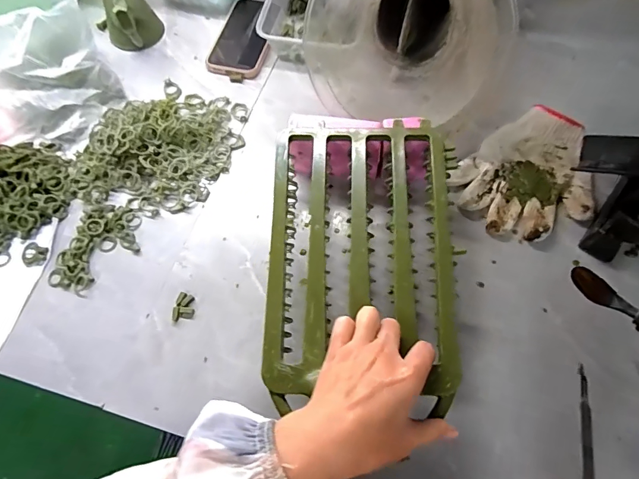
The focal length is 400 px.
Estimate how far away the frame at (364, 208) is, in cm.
39.8
